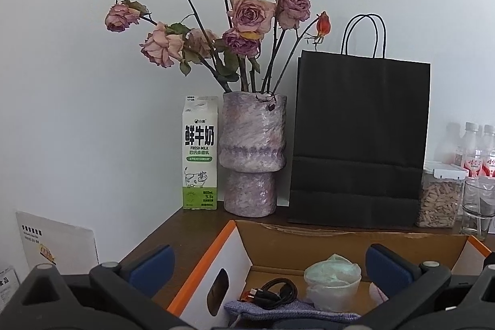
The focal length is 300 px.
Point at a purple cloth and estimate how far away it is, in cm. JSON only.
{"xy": [247, 310], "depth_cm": 25.8}
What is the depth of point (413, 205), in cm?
53.8
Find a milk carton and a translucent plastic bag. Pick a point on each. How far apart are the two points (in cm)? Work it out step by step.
Milk carton: at (200, 138), depth ≈ 58.3 cm
Translucent plastic bag: at (332, 279), depth ≈ 28.8 cm
Difference in the image plane ≈ 26.8 cm
Depth difference = 58.3 - 28.8 = 29.5 cm
Distance = √(difference in the image plane² + depth difference²) = √(26.8² + 29.5²) = 39.9 cm
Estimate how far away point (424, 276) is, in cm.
8.4
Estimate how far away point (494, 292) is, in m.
0.072
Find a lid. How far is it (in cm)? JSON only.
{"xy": [441, 171], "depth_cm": 52.0}
